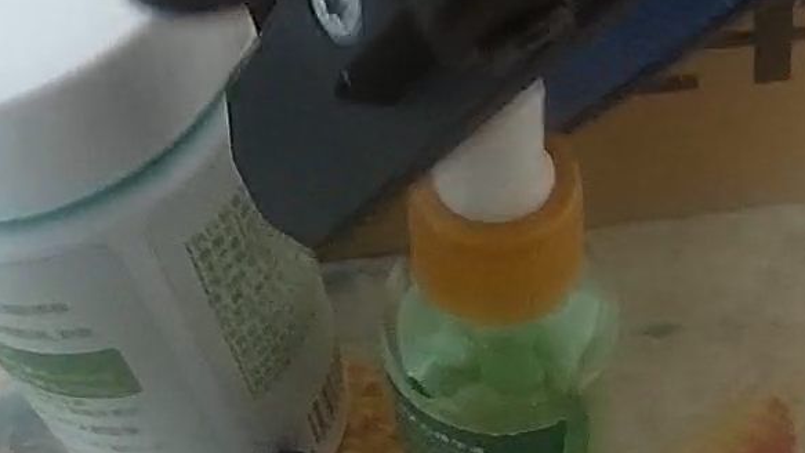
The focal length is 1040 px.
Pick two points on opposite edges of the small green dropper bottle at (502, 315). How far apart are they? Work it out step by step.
Actual span ≈ 2.8 cm
Endpoints: (395, 296), (614, 335)
Span in the image = √((614 - 395)² + (335 - 296)²) = 222 px
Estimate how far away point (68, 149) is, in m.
0.09
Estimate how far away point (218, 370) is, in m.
0.13
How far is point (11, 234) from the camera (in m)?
0.10
